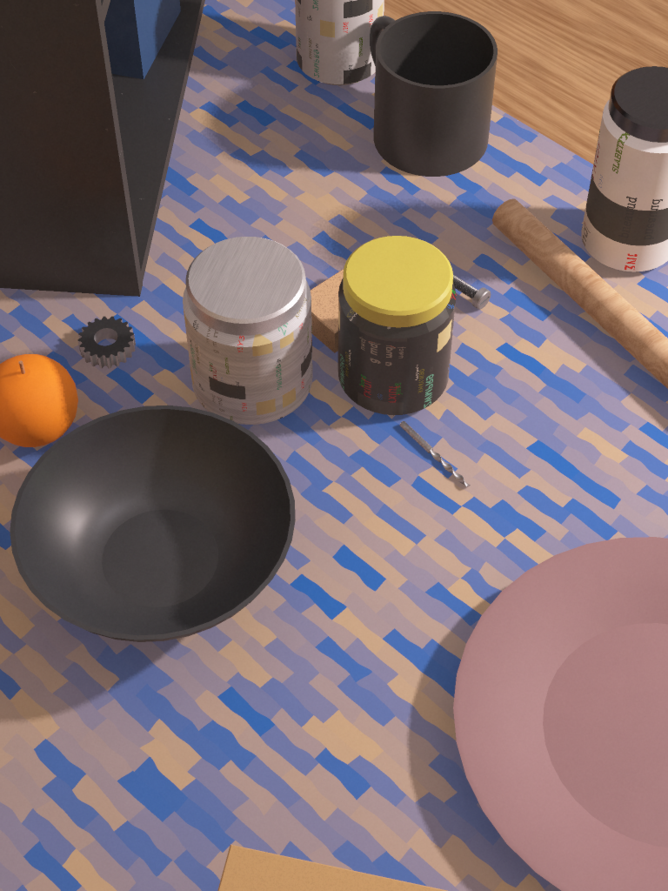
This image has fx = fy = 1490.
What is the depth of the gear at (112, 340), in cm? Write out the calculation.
True span ≈ 3.9 cm
Edges: (79, 348), (134, 336)
Span in pixels = sqrt((134 - 79)^2 + (348 - 336)^2) = 56 px
Distance = focal length * true span / span in pixels = 1490 * 3.9 / 56 = 103.8 cm
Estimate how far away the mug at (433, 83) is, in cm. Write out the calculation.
True span ≈ 12.4 cm
Edges: (433, 11), (433, 176)
Span in pixels = 176 - 11 = 165 px
Distance = focal length * true span / span in pixels = 1490 * 12.4 / 165 = 112.0 cm
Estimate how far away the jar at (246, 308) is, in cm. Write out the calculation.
True span ≈ 12.3 cm
Edges: (245, 236), (250, 423)
Span in pixels = sqrt((250 - 245)^2 + (423 - 236)^2) = 187 px
Distance = focal length * true span / span in pixels = 1490 * 12.3 / 187 = 98.0 cm
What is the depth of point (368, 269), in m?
0.946
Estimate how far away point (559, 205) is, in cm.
112.9
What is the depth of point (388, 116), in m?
1.123
